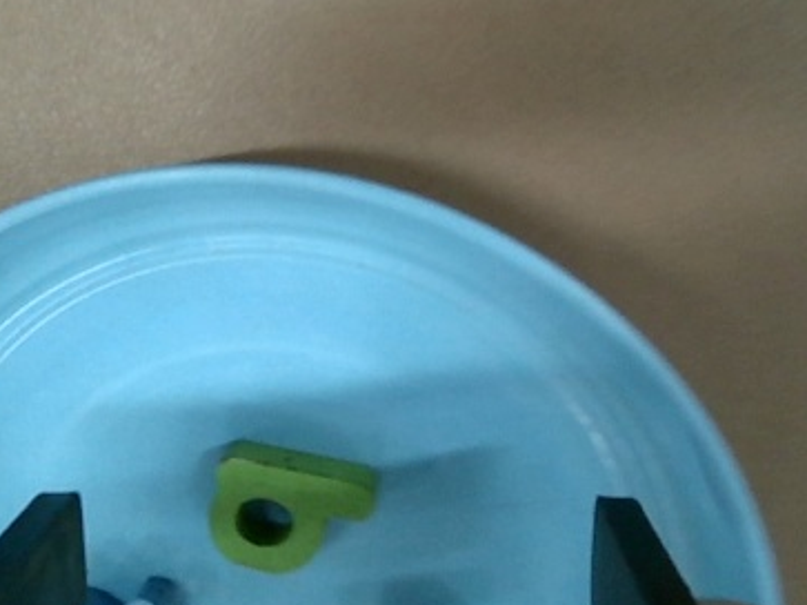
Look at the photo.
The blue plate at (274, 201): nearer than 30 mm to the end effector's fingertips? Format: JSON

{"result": false}

